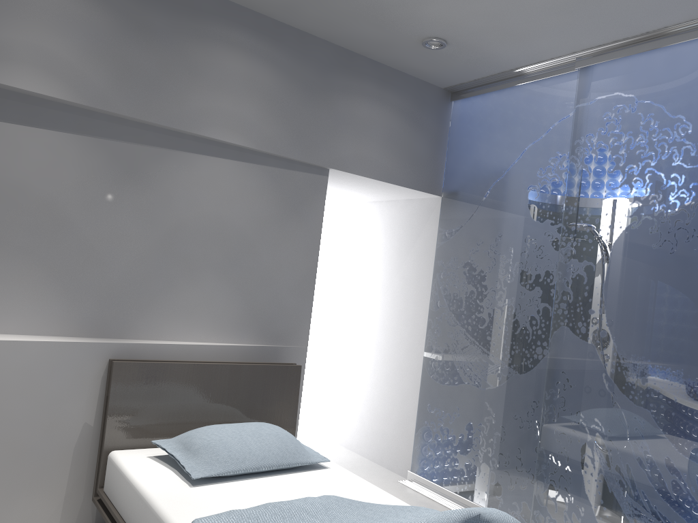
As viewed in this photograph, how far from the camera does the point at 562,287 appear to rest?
3.34 m

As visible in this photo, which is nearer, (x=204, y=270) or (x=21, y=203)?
(x=21, y=203)

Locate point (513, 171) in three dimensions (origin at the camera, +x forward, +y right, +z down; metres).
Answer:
(3.75, 1.02, -0.56)

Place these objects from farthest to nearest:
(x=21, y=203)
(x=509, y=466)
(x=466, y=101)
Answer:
(x=466, y=101), (x=509, y=466), (x=21, y=203)

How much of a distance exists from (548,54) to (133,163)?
7.76 ft

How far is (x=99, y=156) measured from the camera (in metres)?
2.95

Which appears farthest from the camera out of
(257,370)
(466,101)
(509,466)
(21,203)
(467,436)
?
(466,101)

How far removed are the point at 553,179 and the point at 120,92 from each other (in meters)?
2.39

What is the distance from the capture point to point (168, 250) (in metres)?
3.17

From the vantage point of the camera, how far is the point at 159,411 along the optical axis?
9.65 feet

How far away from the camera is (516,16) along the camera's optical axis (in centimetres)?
304

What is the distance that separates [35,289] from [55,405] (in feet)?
1.79

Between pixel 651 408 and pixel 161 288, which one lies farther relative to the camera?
pixel 161 288

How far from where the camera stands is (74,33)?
2.80 meters

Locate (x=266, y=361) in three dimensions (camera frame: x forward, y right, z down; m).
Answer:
(3.49, -0.47, 0.58)

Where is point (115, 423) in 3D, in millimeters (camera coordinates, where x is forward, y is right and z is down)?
(2822, -1090, 759)

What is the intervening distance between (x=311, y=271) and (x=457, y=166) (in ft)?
4.25

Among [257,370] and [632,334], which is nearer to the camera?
[632,334]

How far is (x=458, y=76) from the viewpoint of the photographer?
3975 mm

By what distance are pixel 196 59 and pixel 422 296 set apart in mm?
2192

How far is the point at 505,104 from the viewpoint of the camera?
3.87 metres

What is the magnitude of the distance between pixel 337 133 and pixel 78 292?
68.5 inches

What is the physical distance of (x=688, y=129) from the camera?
9.45 ft
